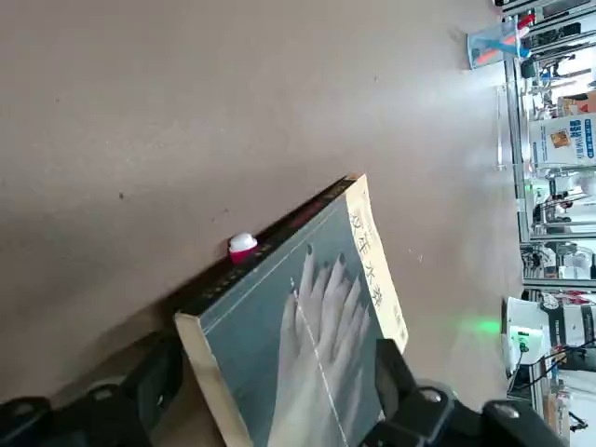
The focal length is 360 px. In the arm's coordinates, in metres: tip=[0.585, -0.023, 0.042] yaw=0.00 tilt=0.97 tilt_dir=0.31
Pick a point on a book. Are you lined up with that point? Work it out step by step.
Book: at (280, 335)
Spot straight below the gripper: (263, 343)
Error right in the picture ≈ 0.015 m
Error up in the picture ≈ 0.001 m
Picture right, in the arm's axes = (cos(yaw), sin(yaw)) = (cos(0.00), sin(0.00)) = (1.000, 0.000)
Picture up, in the arm's axes = (-sin(yaw), cos(yaw)) = (0.000, 1.000)
Move = error right * picture right + error up * picture up = 0.015 * (1.000, 0.000) + 0.001 * (0.000, 1.000) = (0.015, 0.001) m
Goal = tip + move = (0.585, -0.023) + (0.015, 0.001) = (0.600, -0.022) m
Length of the move = sqrt(0.015^2 + 0.001^2) = 0.015 m
Lined up (within 0.02 m)? 0.015 < 0.02, so yes
